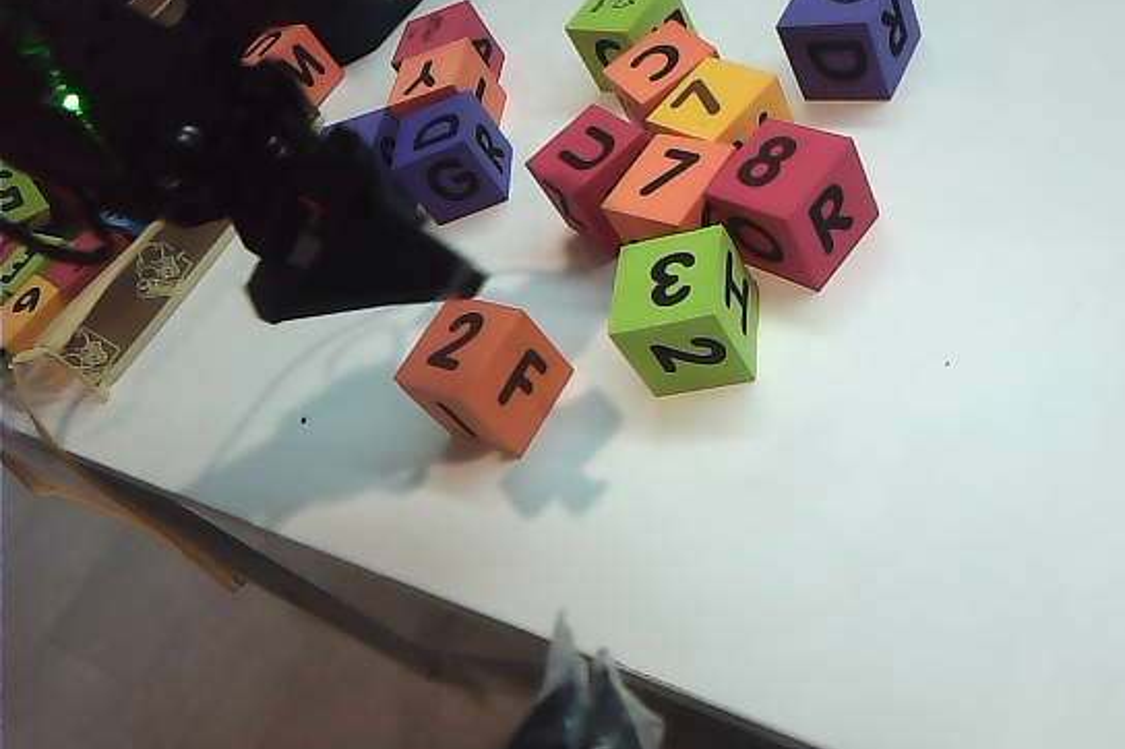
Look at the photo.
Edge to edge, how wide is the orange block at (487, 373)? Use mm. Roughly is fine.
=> Around 70 millimetres
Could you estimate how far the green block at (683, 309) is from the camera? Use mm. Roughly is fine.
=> Around 385 millimetres
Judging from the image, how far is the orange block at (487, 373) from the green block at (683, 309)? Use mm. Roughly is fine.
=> Around 95 millimetres
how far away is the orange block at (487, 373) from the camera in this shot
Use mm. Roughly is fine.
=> Around 413 millimetres
